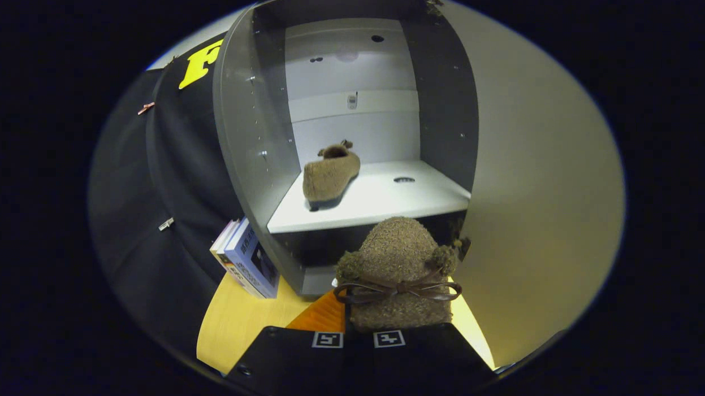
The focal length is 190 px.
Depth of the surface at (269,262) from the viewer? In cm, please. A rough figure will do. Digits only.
49

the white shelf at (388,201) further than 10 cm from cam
Yes.

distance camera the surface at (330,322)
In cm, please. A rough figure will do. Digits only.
8

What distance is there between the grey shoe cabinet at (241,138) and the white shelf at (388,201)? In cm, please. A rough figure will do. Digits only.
24

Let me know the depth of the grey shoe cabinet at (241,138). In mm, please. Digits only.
200

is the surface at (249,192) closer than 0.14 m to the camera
No.

